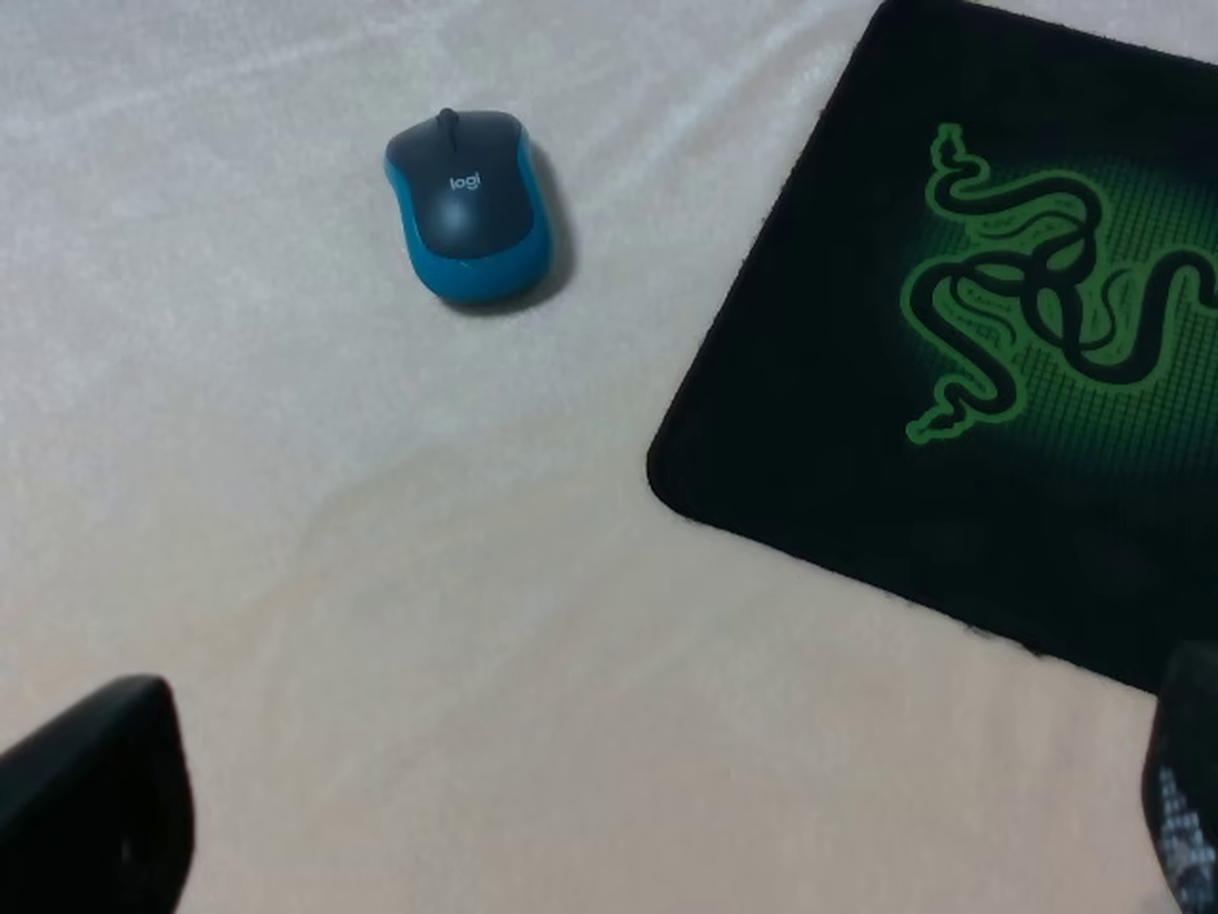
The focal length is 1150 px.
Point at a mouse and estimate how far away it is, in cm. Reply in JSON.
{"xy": [472, 206], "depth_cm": 41.3}
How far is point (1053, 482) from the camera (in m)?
0.380
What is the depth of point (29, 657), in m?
0.368
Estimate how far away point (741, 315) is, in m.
0.422
